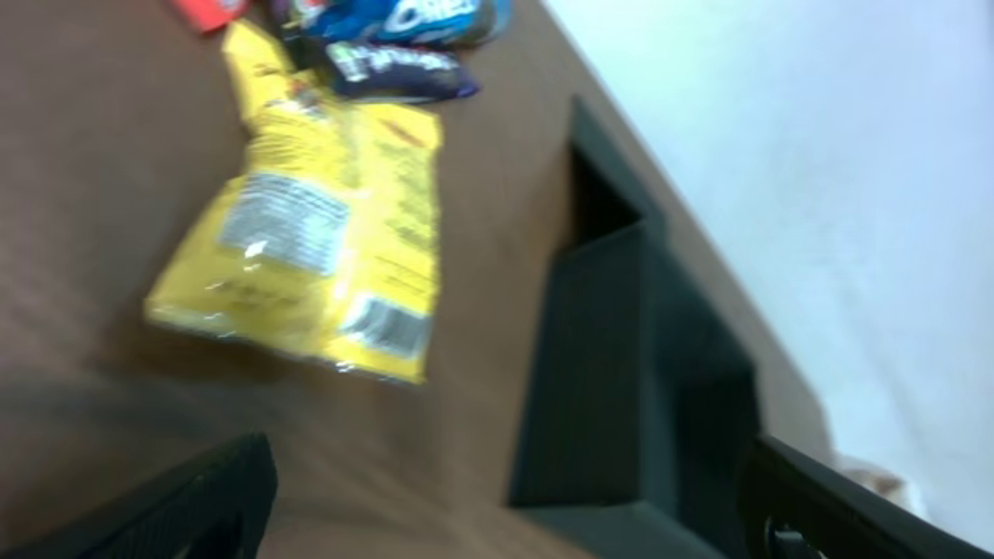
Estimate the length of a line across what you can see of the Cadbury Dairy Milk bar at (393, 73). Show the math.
Physical size: about 3.0 cm
Edge pixels: (391, 102), (396, 46)
Apparent size = sqrt((396 - 391)^2 + (102 - 46)^2) = 56 px
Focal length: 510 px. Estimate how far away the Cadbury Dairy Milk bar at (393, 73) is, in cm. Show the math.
Distance from the camera = focal length * physical size / apparent size = 510 * 3.0 / 56 = 27.3 cm
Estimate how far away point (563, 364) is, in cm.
31.3
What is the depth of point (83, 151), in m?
0.172
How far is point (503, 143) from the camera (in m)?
0.386
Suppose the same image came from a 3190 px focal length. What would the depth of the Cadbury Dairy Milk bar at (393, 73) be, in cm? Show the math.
Distance from the camera = focal length * physical size / apparent size = 3190 * 3.0 / 56 = 170.9 cm
